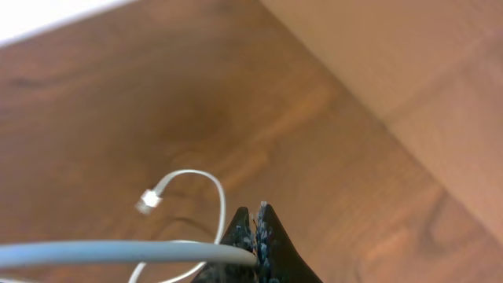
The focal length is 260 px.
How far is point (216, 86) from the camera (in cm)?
37.4
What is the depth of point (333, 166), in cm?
34.3
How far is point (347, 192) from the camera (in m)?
0.331
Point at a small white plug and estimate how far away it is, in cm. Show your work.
Position in the image: (149, 200)
Endpoints: (140, 210), (155, 193)
Span in the image = sqrt((155 - 140)^2 + (210 - 193)^2) = 23 px
True span: about 2.5 cm
Distance = focal length * true span / span in the image = 260 * 2.5 / 23 = 28.3 cm
